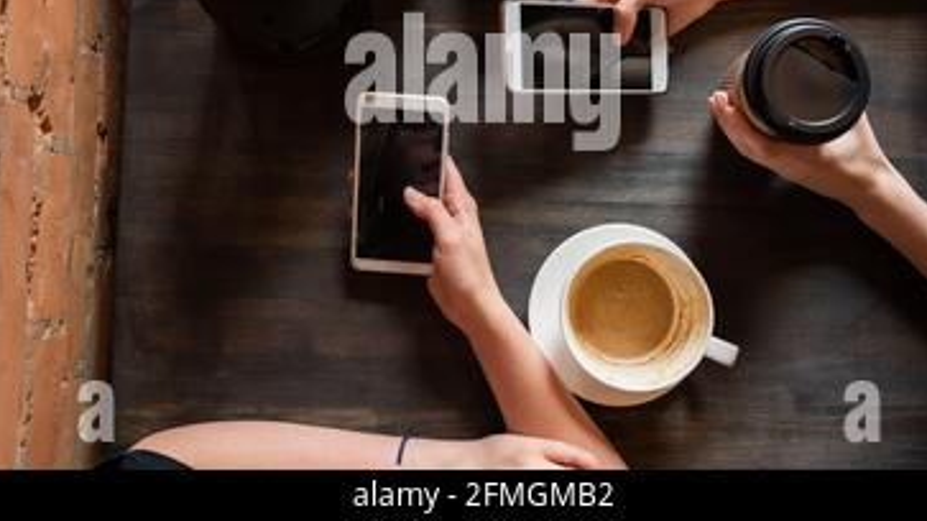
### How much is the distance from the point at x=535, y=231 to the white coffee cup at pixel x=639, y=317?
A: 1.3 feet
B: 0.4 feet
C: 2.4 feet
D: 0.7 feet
B

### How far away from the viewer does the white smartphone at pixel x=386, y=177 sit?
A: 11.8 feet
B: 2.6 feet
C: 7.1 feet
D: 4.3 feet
D

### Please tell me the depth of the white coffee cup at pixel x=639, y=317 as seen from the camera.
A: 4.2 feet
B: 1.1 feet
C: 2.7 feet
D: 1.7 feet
A

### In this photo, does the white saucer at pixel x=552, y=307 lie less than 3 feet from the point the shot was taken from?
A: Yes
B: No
B

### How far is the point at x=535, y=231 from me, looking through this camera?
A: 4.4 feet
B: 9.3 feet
A

